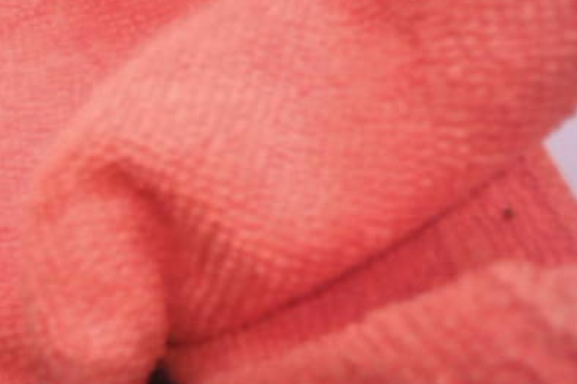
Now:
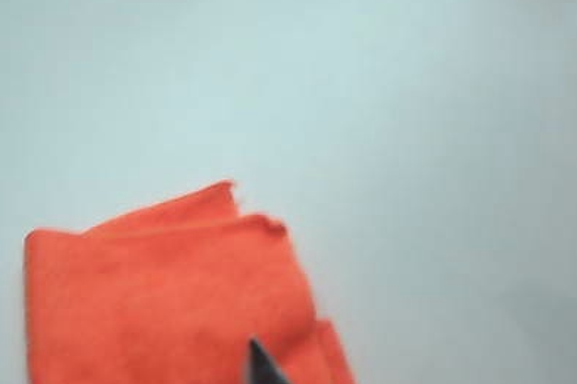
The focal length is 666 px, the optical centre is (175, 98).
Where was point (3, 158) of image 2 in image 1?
out of view
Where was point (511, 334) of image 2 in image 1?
out of view
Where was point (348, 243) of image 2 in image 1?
out of view
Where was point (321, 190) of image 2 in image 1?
out of view
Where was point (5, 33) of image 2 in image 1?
out of view
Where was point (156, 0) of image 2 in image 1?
out of view
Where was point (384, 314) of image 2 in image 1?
out of view
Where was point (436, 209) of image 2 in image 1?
out of view
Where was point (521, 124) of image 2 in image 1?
out of view
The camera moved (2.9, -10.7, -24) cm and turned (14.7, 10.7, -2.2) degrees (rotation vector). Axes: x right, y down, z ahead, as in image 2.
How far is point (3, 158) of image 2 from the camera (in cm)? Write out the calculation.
In image 1: out of view, so can't triangulate
Depth by eye: about 45.0 cm
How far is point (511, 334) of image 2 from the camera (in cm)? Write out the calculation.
In image 1: out of view, so can't triangulate
Depth by eye: about 36.1 cm
